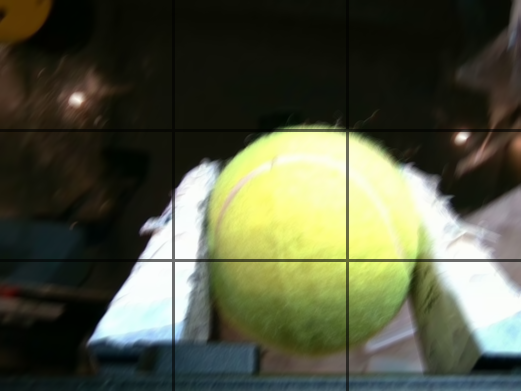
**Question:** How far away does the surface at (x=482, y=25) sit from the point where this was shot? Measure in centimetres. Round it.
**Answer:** 21cm

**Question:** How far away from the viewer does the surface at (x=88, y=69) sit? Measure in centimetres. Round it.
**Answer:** 24cm

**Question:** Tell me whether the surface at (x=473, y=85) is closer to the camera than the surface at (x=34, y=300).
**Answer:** Yes

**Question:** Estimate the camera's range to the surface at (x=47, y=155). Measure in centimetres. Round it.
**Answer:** 25cm

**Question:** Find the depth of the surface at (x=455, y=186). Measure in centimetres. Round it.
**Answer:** 24cm

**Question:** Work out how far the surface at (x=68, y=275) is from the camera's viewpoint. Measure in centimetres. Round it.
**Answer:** 27cm

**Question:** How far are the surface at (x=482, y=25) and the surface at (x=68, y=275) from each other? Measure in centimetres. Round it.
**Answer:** 34cm

